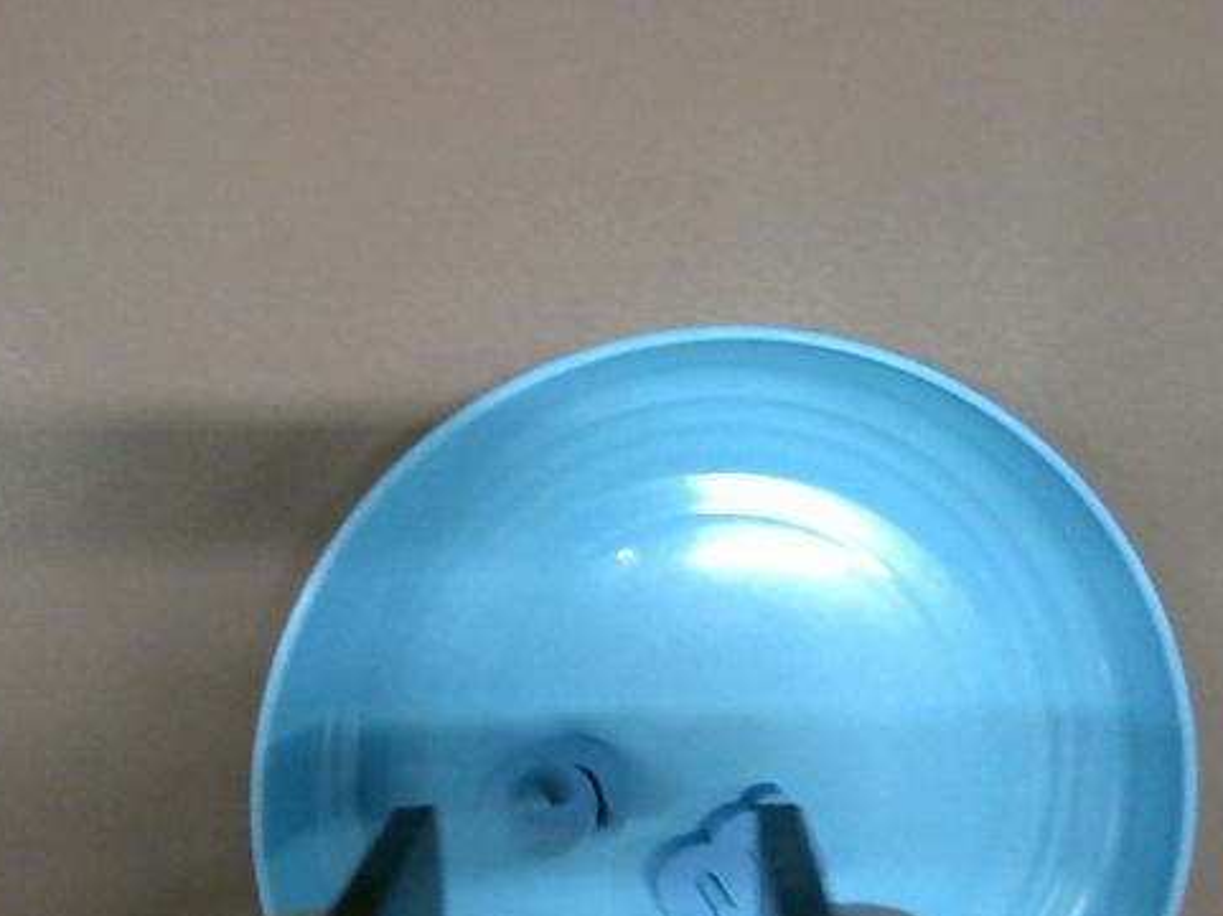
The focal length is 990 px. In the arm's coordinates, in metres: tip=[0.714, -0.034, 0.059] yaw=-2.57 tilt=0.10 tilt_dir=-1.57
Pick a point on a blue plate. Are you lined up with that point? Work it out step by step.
Blue plate: at (738, 561)
Spot straight below the gripper: (597, 751)
Gap right in the image ≈ 0.032 m
Gap up in the image ≈ 0.042 m
Image right, in the arm's axes = (cos(yaw), sin(yaw)) = (cos(-2.57), sin(-2.57)) = (-0.841, -0.541)
Image up, in the arm's axes = (-sin(yaw), cos(yaw)) = (0.541, -0.841)
Move = gap right * image right + gap up * image up = 0.032 * (-0.841, -0.541) + 0.042 * (0.541, -0.841) = (-0.004, -0.053) m
Goal = tip + move = (0.714, -0.034) + (-0.004, -0.053) = (0.710, -0.087) m
Length of the move = sqrt((-0.004)^2 + (-0.053)^2) = 0.053 m
Lined up (within 0.02 m)? 0.053 >= 0.02, so no
